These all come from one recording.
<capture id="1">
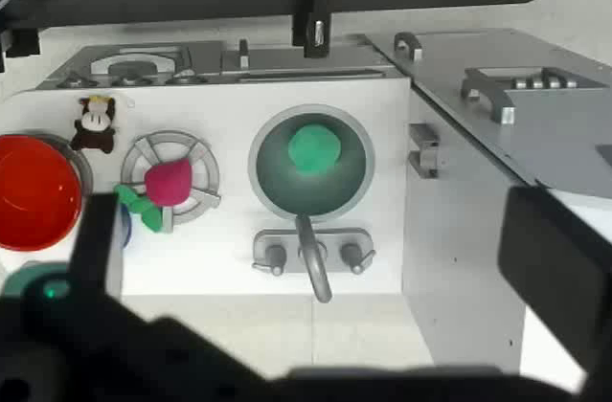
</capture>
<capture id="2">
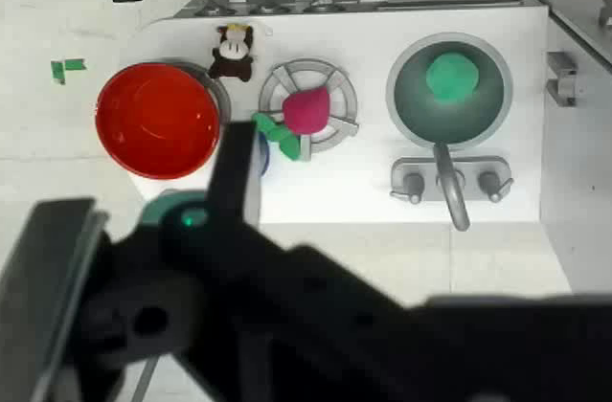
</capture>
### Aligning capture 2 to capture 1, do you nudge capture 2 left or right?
left

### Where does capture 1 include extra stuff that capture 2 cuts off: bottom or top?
top

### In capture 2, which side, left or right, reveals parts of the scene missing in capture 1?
left

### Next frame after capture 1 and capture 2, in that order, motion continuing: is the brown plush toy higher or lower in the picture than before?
higher

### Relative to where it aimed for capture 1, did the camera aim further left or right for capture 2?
left

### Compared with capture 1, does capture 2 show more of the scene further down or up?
down

